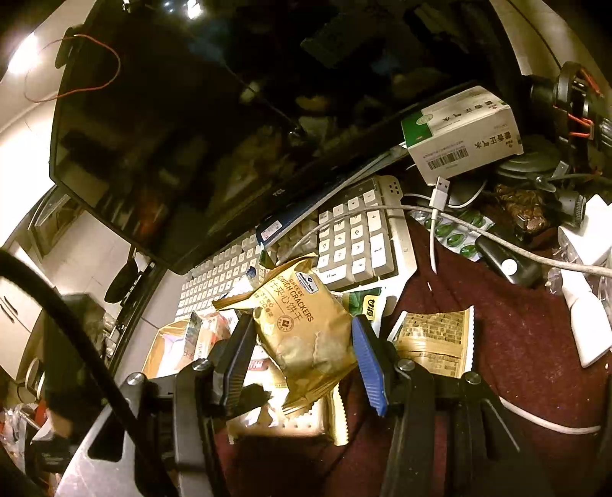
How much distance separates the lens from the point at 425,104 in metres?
0.170

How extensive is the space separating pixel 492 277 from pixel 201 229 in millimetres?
387

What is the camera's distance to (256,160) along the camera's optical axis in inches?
10.24

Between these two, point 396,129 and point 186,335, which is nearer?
point 396,129

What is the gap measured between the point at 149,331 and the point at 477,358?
1183mm

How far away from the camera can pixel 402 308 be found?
162mm

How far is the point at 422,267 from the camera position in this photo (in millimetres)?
167

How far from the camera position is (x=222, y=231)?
36.3 centimetres

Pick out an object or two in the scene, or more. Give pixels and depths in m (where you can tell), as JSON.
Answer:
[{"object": "green blister pack", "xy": [455, 233], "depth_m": 0.160}, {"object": "white keyboard", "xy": [356, 237], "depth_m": 0.208}, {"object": "dark monitor", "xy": [172, 134], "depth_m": 0.230}, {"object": "white-green medicine box", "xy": [463, 130], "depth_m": 0.123}, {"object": "gold cheese sandwich cracker pack", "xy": [302, 333], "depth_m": 0.106}, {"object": "dark red cloth", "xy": [516, 344]}]

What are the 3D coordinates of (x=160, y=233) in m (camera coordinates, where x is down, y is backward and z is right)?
(-0.050, -0.382, -0.270)

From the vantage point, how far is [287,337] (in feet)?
0.344

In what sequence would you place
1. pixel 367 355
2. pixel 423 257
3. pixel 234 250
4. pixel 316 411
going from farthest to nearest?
pixel 234 250 → pixel 423 257 → pixel 316 411 → pixel 367 355

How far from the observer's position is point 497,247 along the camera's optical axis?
0.119m

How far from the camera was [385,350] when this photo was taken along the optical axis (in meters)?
0.085

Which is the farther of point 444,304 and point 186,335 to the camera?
point 186,335

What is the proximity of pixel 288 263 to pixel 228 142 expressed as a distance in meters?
0.196

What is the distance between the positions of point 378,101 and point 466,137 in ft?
0.322

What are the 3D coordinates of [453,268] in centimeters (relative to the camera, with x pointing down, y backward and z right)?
(0.6, -14.4, 10.6)
